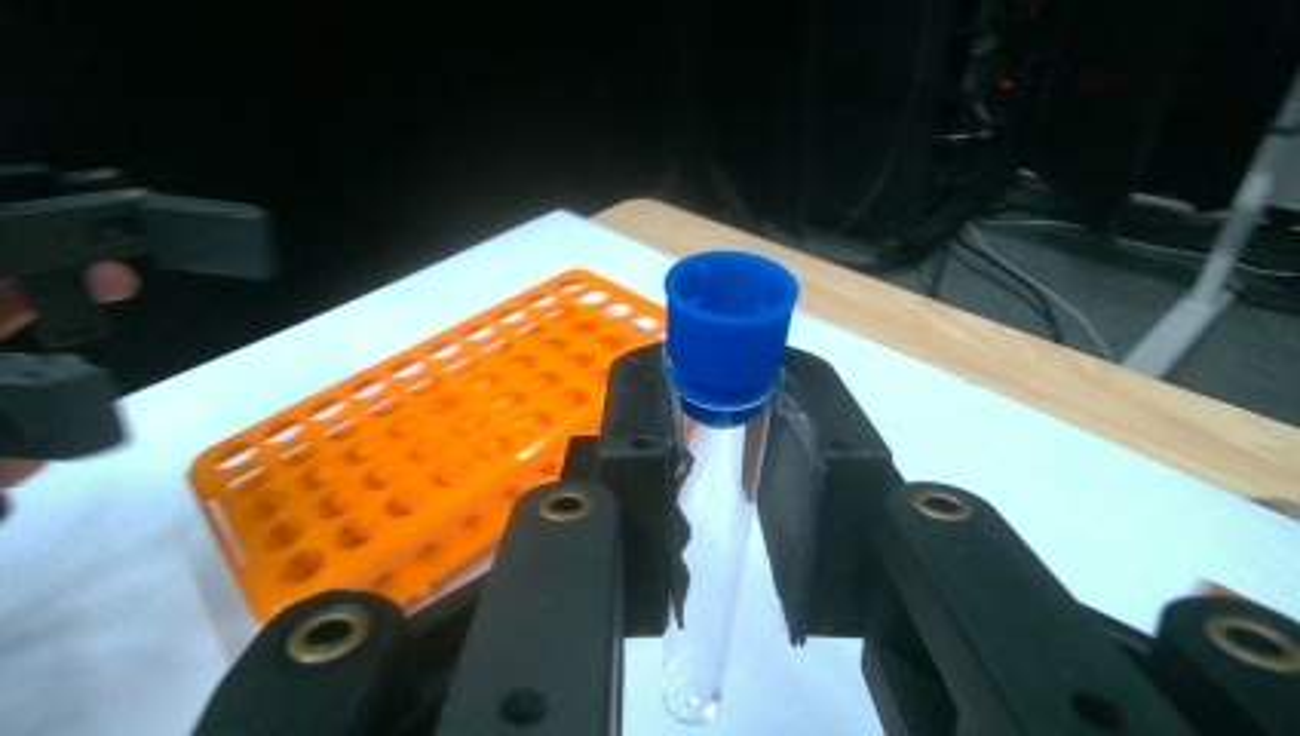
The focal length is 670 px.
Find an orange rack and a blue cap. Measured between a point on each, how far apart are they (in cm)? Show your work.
Orange rack: at (360, 492), depth ~ 28.8 cm
Blue cap: at (734, 292), depth ~ 7.4 cm
Difference in the image plane ~ 14.8 cm
Depth difference = 28.8 - 7.4 = 21.4 cm
Total distance = sqrt(difference in the image plane**2 + depth difference**2) = sqrt(14.8**2 + 21.4**2) = 26.0 cm
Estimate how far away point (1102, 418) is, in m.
0.378
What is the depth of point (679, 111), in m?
1.525
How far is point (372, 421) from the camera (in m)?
0.326
